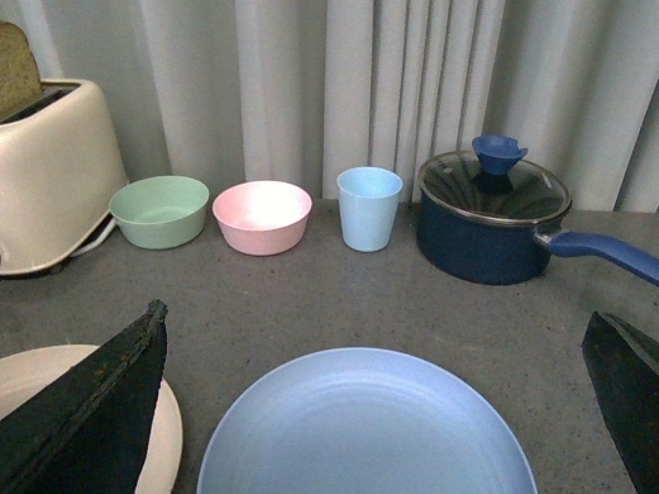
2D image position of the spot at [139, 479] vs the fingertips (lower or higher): Lower
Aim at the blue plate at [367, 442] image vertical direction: Down
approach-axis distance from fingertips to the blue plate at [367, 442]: 16 cm
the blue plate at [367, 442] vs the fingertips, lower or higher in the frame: Lower
